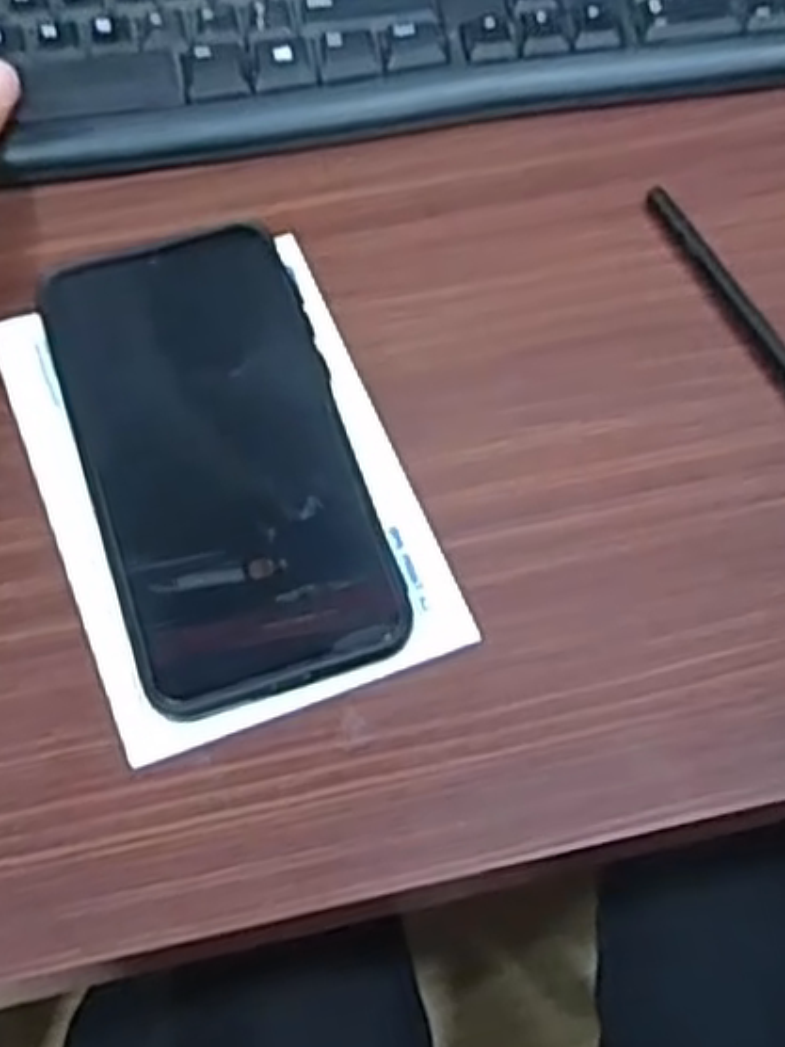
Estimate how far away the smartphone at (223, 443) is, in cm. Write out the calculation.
Opposite edges: (161, 245), (291, 690)
True size across the view ≈ 14.3 cm
Size in pixels = √((291 - 161)² + (690 - 245)²) = 464 px
Focal length ≈ 1210 px
Distance = focal length · true size / size in pixels = 1210 · 14.3 / 464 = 37.3 cm
